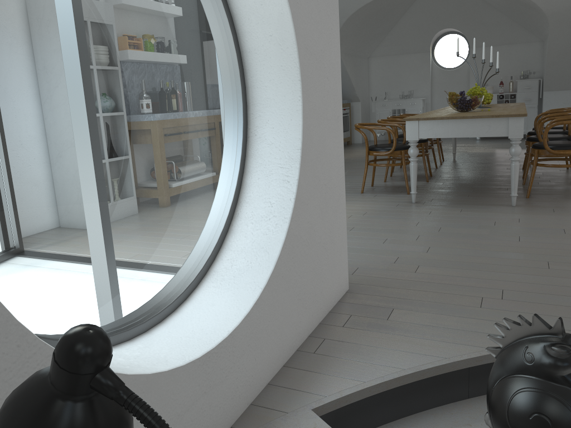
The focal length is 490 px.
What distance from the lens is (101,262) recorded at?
56.9ft

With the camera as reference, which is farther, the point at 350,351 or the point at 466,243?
the point at 466,243

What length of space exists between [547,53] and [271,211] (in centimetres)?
822

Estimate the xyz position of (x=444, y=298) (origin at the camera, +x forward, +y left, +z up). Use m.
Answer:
(2.46, -0.79, -0.50)

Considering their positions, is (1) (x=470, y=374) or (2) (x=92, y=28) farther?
(2) (x=92, y=28)

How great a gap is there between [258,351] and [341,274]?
906mm

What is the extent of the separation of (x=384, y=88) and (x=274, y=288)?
1009cm

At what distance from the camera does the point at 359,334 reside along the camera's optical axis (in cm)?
215

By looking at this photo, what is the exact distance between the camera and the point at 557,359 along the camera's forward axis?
1.32 metres

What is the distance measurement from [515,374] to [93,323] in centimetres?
1791

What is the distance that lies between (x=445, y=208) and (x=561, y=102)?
20.9 ft

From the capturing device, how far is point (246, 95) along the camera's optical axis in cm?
213

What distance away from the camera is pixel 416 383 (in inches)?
72.6

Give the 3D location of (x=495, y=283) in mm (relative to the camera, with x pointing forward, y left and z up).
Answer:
(2616, -1111, -449)

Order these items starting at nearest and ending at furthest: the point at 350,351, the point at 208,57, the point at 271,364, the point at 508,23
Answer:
the point at 271,364 < the point at 350,351 < the point at 508,23 < the point at 208,57

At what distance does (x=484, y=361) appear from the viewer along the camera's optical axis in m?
1.93

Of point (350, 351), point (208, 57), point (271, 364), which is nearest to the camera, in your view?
point (271, 364)

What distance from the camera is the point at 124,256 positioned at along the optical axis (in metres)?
34.2

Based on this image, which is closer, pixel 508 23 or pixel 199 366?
pixel 199 366

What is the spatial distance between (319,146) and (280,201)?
1.18 ft

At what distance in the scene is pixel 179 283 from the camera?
57.1 feet

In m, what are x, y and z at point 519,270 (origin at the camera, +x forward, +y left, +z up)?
(2.79, -1.32, -0.40)

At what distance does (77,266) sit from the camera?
18167 millimetres
